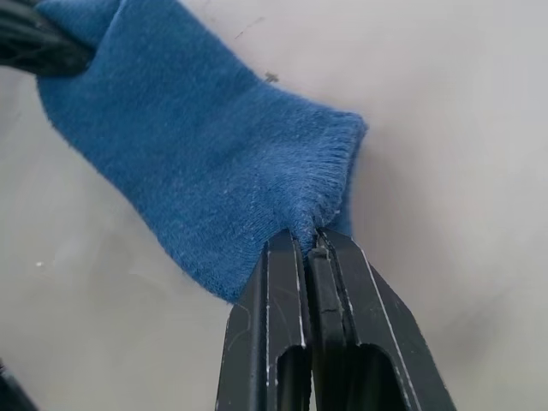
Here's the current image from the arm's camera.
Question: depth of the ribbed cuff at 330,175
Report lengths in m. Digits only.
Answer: 0.10

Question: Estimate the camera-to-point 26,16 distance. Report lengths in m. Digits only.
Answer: 0.13

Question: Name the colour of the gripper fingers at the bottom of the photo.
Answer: Black

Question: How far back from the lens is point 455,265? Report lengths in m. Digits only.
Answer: 0.12

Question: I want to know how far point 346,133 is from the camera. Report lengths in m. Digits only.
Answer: 0.11

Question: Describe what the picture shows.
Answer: A piece of blue fabric, possibly a sock, is pinched by a dark gripper at the bottom, with another dark gripper-like part at its other end in the upper left, above a plain pale surface.

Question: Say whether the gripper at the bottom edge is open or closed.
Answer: Closed, pinching blue fabric

